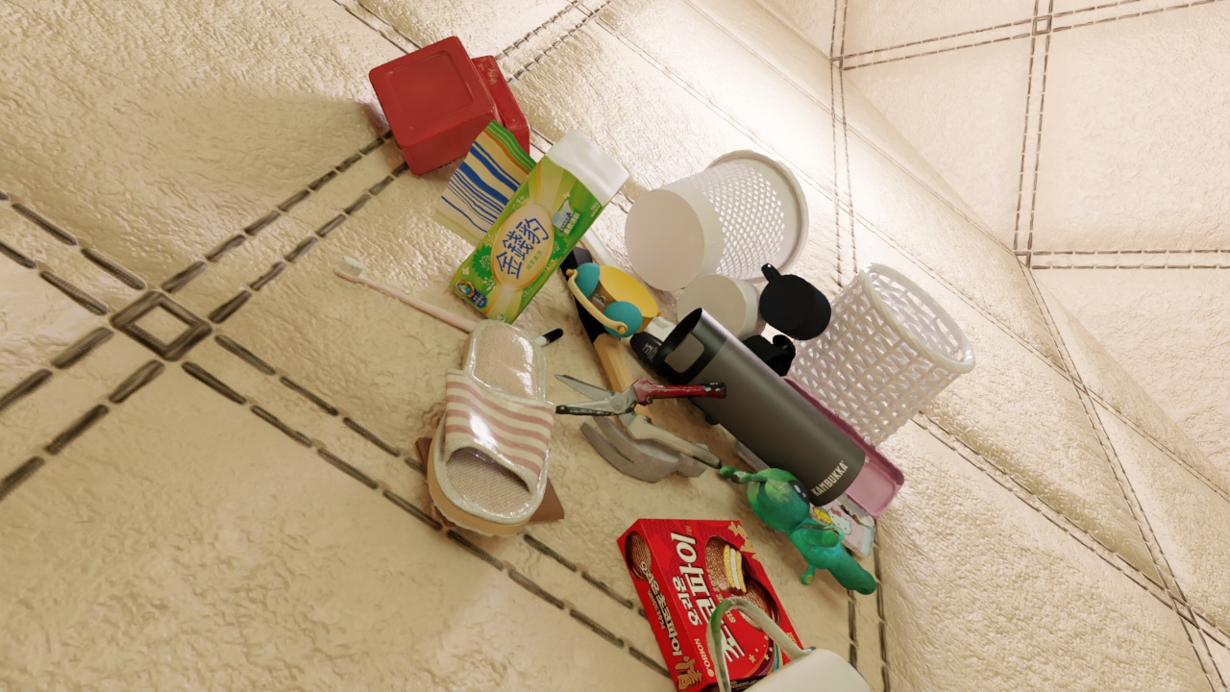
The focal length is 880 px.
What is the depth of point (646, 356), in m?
0.999
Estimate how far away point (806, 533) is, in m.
0.883
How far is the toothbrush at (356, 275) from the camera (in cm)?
86.1
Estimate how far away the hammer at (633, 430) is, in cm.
97.3
